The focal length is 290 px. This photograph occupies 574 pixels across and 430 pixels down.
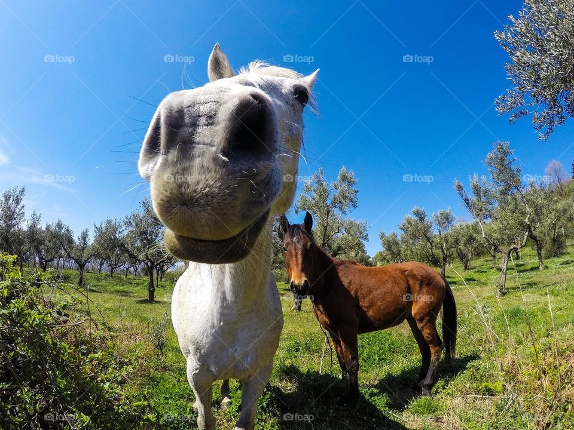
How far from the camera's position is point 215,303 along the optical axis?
2664 mm

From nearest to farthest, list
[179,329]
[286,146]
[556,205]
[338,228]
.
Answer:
[286,146], [179,329], [338,228], [556,205]

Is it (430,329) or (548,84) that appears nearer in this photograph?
(430,329)

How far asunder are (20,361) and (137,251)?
2754 cm

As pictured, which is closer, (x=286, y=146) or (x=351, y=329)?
(x=286, y=146)

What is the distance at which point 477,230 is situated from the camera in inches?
1364

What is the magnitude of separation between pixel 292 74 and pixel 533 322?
862 cm

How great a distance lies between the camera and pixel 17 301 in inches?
88.2

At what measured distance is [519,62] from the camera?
812cm

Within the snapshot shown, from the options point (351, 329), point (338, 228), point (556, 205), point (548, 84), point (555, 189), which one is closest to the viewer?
point (351, 329)

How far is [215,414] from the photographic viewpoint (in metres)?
4.29

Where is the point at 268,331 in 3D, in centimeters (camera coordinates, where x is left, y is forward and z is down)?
(19, 289, 116)

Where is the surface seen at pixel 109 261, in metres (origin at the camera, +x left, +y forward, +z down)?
(25.44, 41.88, 6.63)

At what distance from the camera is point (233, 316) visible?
2619 mm

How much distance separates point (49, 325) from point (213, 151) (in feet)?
9.07

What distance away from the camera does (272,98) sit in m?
2.15

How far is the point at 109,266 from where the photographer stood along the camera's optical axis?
39.8 meters

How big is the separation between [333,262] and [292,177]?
13.6ft

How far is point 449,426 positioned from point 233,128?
4.52m

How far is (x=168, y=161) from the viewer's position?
4.03 ft

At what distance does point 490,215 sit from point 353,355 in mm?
22205

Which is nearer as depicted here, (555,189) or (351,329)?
(351,329)

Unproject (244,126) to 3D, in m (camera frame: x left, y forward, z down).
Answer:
(0.19, 1.33, -0.40)
